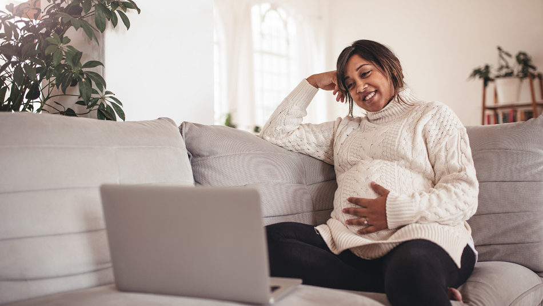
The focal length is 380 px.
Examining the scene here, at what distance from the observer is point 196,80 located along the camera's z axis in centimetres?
184

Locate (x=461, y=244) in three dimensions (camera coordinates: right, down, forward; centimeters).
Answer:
(50, 24, 101)

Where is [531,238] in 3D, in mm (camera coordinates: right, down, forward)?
(843, 276, 1239)

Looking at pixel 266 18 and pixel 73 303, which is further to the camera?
pixel 266 18

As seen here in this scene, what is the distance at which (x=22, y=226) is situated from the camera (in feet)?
2.73

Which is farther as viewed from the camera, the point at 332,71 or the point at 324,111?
the point at 324,111

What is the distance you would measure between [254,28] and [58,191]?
15.9 ft

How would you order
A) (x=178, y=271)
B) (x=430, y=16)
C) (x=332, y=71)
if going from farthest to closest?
(x=430, y=16) → (x=332, y=71) → (x=178, y=271)

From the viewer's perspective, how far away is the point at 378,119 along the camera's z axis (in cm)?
141

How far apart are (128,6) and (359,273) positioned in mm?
1329

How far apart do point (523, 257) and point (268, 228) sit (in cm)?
83

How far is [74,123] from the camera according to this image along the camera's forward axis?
100 cm

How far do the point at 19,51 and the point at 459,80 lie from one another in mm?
4561

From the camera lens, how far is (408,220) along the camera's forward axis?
3.44 feet

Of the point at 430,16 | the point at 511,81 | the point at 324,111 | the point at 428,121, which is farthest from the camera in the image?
the point at 324,111

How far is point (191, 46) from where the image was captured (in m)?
1.83

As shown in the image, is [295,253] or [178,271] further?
[295,253]

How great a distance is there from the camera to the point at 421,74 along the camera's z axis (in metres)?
4.98

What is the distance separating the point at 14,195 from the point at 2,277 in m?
0.17

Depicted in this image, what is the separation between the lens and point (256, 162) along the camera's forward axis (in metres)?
1.35

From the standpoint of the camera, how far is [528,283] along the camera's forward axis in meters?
1.15

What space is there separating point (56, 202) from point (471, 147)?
4.31ft

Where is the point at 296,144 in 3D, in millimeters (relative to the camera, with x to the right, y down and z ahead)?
(100, -34, 1499)
